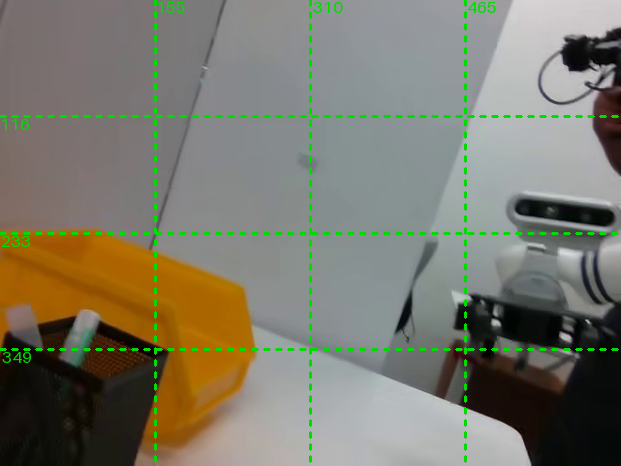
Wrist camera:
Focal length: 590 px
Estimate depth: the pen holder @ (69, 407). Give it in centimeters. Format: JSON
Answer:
{"answer_cm": 33.7}
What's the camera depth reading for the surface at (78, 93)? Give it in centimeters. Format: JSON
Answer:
{"answer_cm": 63.2}
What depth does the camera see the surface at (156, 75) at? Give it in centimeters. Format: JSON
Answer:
{"answer_cm": 76.4}
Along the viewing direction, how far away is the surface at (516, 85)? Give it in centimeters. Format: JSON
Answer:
{"answer_cm": 264.2}
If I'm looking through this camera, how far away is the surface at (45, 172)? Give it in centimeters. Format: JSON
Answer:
{"answer_cm": 62.9}
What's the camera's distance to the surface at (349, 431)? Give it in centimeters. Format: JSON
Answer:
{"answer_cm": 63.3}
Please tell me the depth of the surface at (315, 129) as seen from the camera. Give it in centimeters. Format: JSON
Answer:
{"answer_cm": 86.9}
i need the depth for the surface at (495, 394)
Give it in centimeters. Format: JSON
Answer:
{"answer_cm": 237.9}
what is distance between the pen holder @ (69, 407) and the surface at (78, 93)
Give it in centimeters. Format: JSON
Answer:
{"answer_cm": 39.9}
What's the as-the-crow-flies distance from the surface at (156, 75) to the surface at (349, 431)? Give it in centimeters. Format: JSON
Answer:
{"answer_cm": 49.6}
